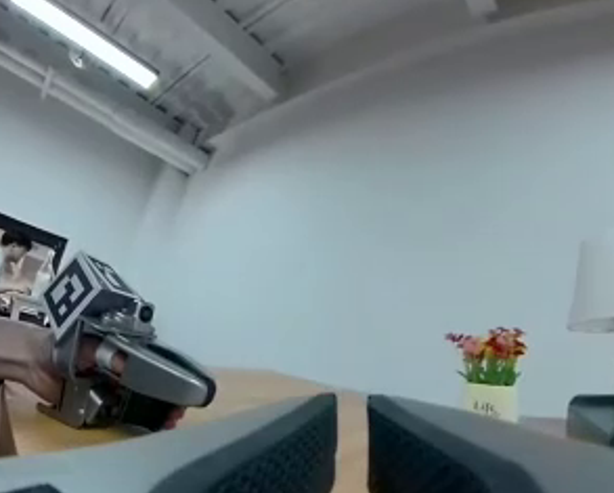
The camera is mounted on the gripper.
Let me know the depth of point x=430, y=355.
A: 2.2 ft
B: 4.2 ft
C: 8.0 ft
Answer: B
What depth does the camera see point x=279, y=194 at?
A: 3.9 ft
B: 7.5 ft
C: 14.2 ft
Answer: B
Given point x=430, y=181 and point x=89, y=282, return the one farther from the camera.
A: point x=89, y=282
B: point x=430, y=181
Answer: B
